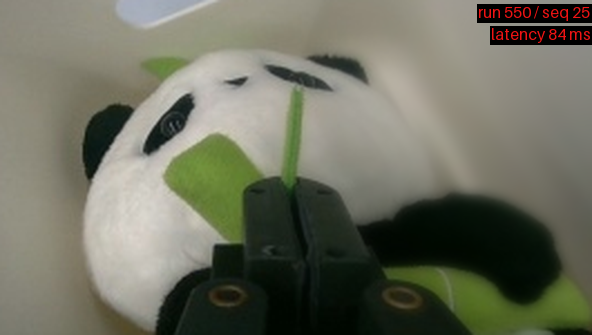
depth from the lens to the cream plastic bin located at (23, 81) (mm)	181
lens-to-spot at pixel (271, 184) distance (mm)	108
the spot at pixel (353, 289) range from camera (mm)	76
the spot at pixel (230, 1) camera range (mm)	216
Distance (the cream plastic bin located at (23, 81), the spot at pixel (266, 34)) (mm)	118
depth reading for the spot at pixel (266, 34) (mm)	248
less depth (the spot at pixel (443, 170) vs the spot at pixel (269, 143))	spot at pixel (269, 143)
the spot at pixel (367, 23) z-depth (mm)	257
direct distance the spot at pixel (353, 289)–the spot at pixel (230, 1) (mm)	172
